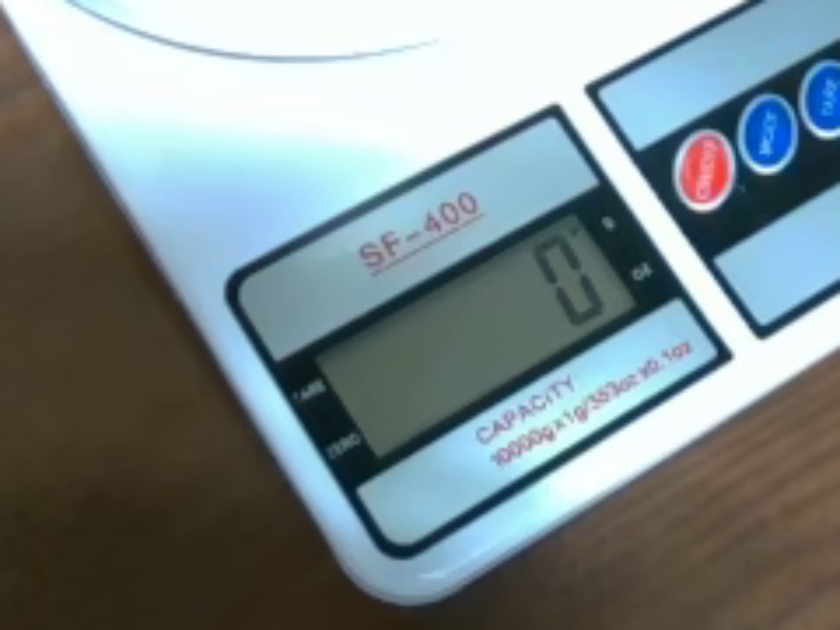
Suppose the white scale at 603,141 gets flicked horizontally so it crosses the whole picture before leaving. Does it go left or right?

Left.

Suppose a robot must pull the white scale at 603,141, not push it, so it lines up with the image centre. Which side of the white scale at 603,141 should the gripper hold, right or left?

Left.

